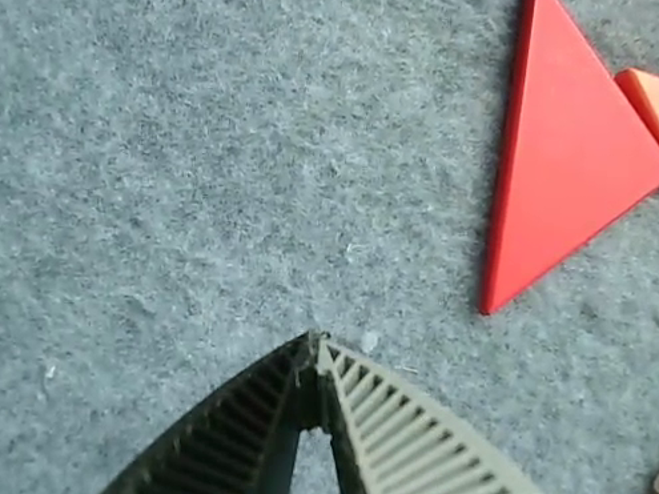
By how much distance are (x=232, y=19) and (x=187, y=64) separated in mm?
18

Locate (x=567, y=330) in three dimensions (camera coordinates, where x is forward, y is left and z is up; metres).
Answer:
(0.166, -0.067, -0.024)

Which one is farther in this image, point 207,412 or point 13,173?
point 13,173

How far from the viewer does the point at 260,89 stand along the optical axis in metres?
0.168

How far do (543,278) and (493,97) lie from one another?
53 mm

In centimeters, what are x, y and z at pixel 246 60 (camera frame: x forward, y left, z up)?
(16.9, 2.3, 5.1)

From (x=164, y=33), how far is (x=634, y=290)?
5.89 inches

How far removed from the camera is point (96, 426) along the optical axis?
0.157m

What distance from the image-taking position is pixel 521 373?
16.4 cm

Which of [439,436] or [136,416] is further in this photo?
[136,416]

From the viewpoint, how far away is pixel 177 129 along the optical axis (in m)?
0.166

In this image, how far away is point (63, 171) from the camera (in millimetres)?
163

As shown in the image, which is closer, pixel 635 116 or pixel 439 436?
pixel 439 436

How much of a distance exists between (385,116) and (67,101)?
0.086 m

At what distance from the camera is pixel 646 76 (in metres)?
0.165

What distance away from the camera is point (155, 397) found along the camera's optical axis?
0.158m

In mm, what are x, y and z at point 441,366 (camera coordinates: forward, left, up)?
(163, -31, -33)

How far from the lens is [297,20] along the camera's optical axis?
6.73 inches

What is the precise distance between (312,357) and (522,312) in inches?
2.84

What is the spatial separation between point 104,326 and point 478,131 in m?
0.115

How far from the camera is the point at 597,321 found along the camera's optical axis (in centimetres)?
16.7
